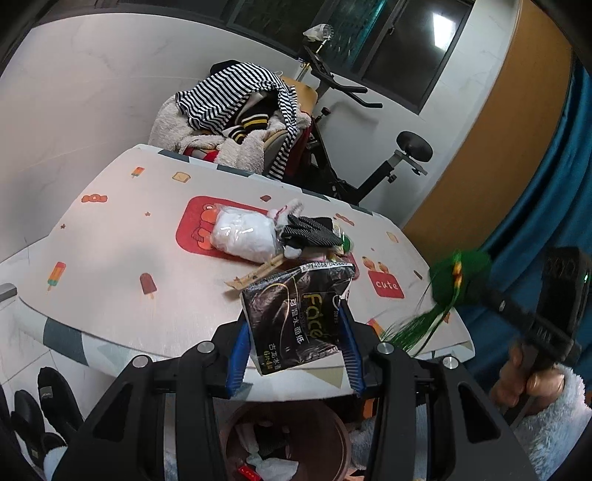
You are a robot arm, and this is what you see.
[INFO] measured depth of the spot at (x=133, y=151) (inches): 18.7
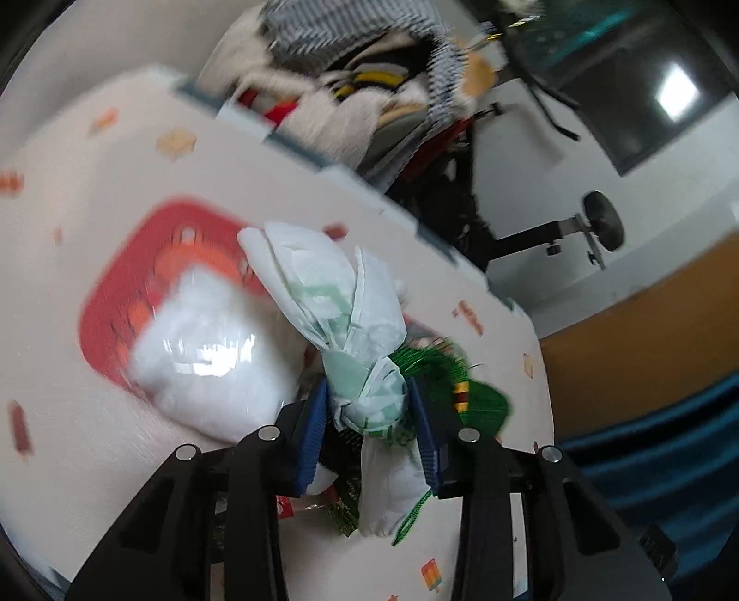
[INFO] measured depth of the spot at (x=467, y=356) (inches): 14.5
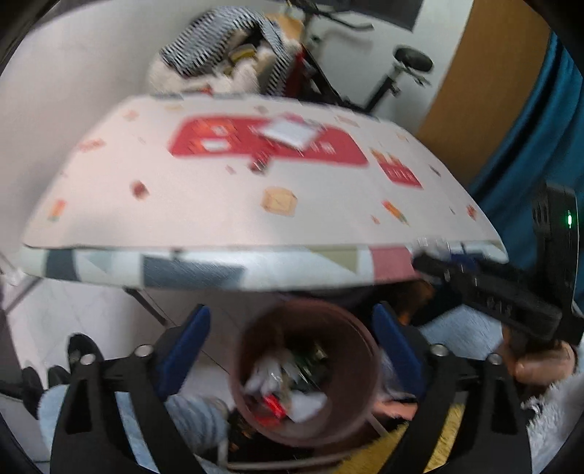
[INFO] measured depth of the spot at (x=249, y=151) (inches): 13.9
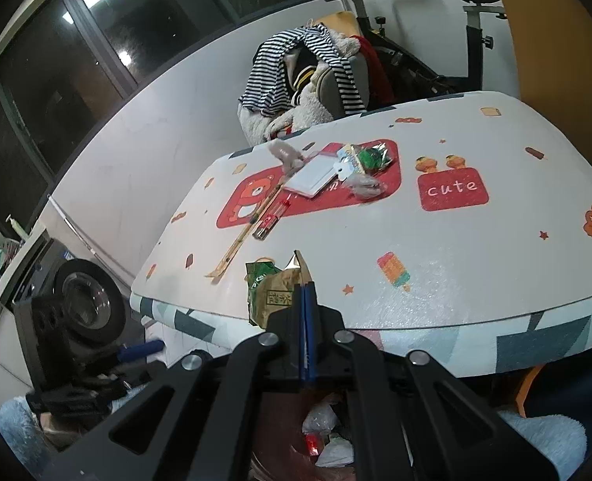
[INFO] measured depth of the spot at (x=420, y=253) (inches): 9.2
